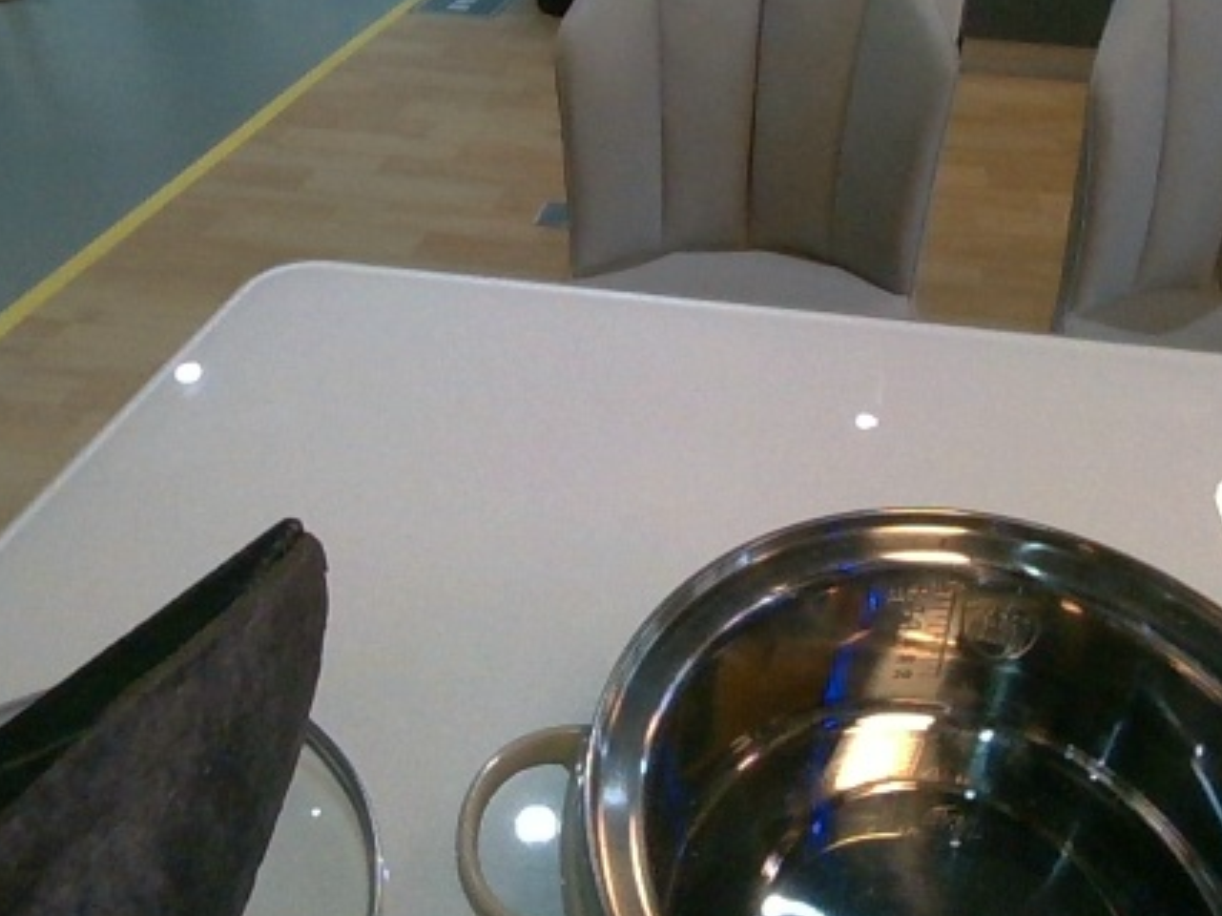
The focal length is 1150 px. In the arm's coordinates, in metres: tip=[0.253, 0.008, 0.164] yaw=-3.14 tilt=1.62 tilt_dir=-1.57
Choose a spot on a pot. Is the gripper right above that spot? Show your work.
Pot: pixel (628, 768)
Where the gripper would land: below the image
Error right in the image ≈ -0.019 m
Error up in the image ≈ 0.160 m
Image right, in the arm's axes = (cos(yaw), sin(yaw)) = (cos(-3.14), sin(-3.14)) = (-1.000, -0.002)
Image up, in the arm's axes = (-sin(yaw), cos(yaw)) = (0.002, -1.000)
Move = error right * image right + error up * image up = -0.019 * (-1.000, -0.002) + 0.160 * (0.002, -1.000) = (0.019, -0.160) m
Target = tip + move = (0.253, 0.008) + (0.019, -0.160) = (0.272, -0.152) m
Distance to move = sqrt(0.019^2 + (-0.160)^2) = 0.161 m
Lined up (within 0.02 m)? 0.161 >= 0.02, so no
